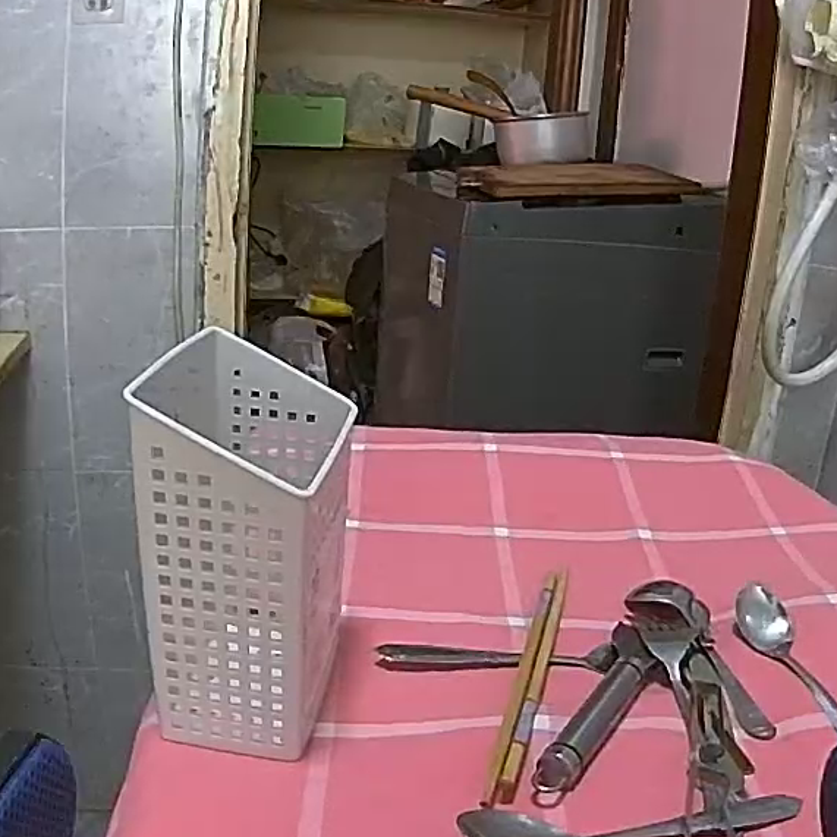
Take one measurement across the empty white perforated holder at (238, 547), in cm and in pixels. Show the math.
Real span: about 19.7 cm
Opposite edges: (215, 750), (244, 340)
Span in the image = sqrt((244 - 215)^2 + (750 - 340)^2) = 411 px
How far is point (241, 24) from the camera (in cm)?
88.1
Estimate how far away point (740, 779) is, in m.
0.393
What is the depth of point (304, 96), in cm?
196.1
